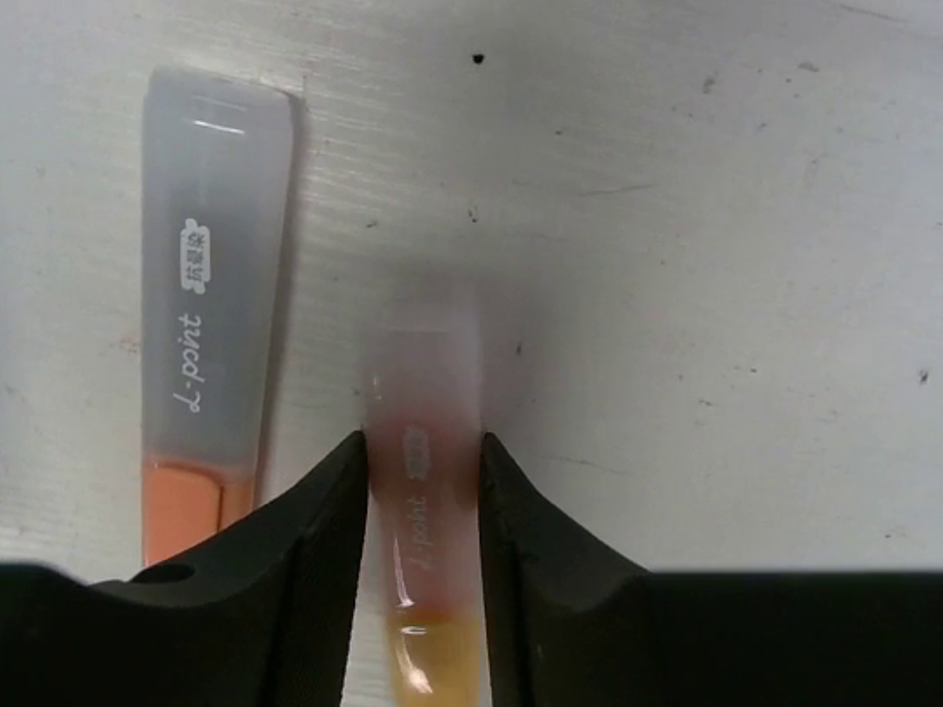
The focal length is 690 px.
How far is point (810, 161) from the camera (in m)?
0.12
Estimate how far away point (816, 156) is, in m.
0.12
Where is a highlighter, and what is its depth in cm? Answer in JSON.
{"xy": [219, 135], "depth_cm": 11.0}
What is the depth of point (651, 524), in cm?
15.8
